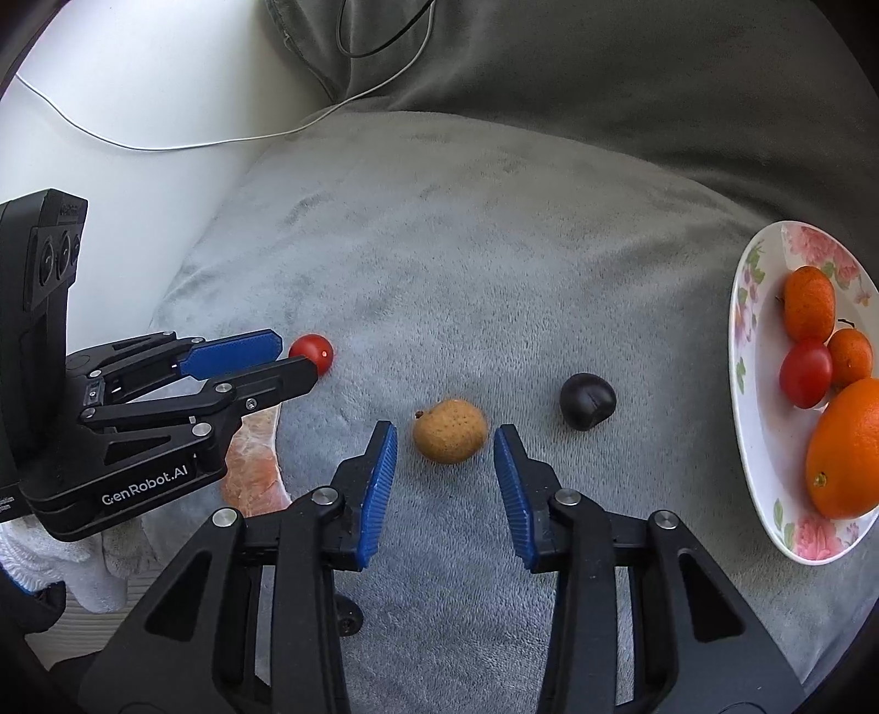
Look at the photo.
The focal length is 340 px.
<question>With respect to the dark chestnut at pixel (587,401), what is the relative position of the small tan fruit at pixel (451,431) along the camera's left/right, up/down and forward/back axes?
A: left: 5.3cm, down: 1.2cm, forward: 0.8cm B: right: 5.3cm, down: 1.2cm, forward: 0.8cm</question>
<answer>A</answer>
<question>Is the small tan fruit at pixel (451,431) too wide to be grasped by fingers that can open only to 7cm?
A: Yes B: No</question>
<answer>B</answer>
